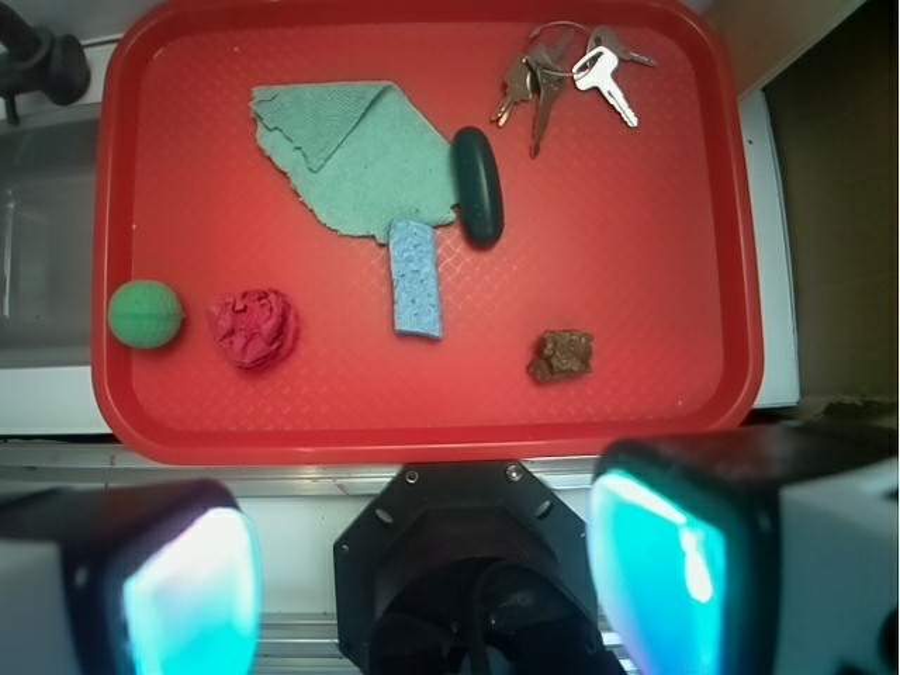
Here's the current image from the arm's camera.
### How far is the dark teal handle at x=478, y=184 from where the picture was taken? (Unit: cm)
It's 30.2cm away.

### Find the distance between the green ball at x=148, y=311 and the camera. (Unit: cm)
28.3cm, roughly.

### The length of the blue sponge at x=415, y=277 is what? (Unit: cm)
I'd say 7.4cm.

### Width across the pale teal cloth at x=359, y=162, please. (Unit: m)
roughly 0.120m

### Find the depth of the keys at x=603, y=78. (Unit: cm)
Approximately 32.3cm.

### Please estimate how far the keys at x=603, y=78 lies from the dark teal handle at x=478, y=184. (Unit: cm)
roughly 13.0cm

